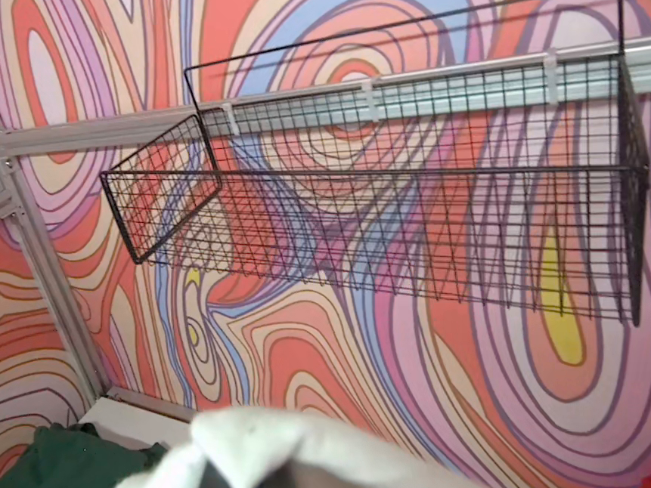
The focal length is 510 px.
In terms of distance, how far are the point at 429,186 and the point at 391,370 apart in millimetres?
233

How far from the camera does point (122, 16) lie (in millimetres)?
548

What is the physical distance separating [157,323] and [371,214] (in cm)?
42.4

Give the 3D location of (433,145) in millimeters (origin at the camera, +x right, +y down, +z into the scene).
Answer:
(96, -88, 490)

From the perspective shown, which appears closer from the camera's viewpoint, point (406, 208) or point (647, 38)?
point (647, 38)

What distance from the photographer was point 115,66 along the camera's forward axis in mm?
587

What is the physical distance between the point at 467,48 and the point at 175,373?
64.5 cm

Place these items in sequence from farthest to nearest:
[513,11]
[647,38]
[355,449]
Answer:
1. [513,11]
2. [647,38]
3. [355,449]

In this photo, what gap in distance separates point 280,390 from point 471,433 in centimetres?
25.0

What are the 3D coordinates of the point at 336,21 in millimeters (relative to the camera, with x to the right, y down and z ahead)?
(8, -197, 467)

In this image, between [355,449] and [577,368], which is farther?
[577,368]

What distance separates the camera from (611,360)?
527 millimetres

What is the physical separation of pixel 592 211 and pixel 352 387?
1.132ft

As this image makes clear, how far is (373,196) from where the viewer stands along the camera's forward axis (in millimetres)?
542

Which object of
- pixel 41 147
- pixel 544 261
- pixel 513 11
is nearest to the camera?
pixel 513 11

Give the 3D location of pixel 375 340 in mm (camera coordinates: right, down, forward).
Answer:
(51, 102, 631)

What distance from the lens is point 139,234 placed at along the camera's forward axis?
70.8cm

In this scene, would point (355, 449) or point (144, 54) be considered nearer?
point (355, 449)

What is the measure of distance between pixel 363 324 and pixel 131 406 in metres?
0.470

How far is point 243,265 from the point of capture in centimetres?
66.2

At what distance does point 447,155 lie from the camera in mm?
491

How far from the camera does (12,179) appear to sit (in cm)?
73.9

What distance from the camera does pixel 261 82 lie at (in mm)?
526
